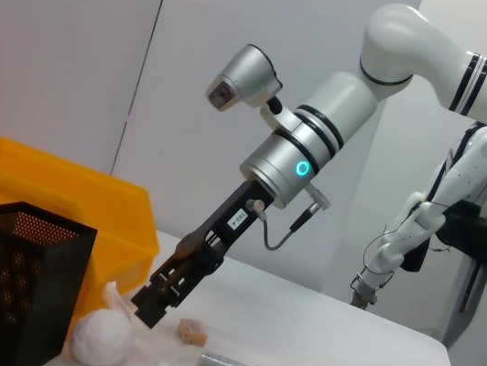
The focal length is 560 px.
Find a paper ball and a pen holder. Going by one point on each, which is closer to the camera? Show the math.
Paper ball: pixel (102, 338), depth ≈ 46.4 cm
Pen holder: pixel (38, 249), depth ≈ 38.4 cm
Depths: 38.4 < 46.4
Answer: pen holder
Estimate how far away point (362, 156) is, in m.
0.874
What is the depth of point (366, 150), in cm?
87.2
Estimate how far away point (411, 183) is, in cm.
248.6
